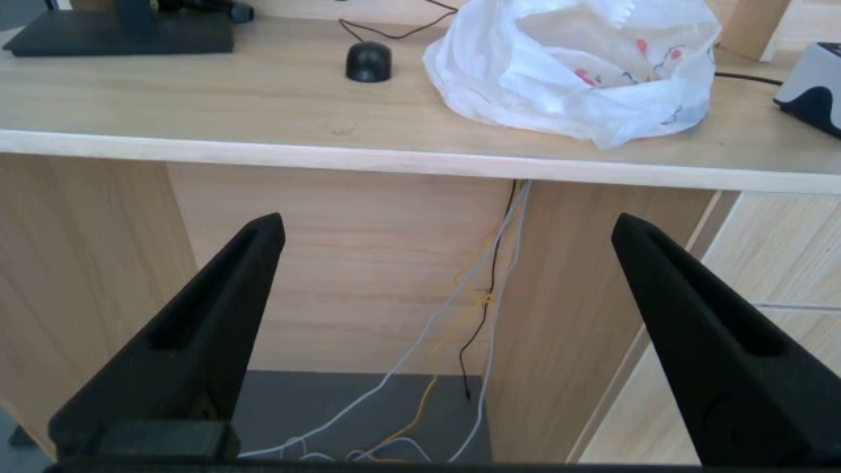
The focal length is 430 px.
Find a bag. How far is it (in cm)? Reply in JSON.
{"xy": [547, 90], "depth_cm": 31.0}
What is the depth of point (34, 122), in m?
0.36
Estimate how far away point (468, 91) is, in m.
0.38
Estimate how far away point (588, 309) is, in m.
0.60
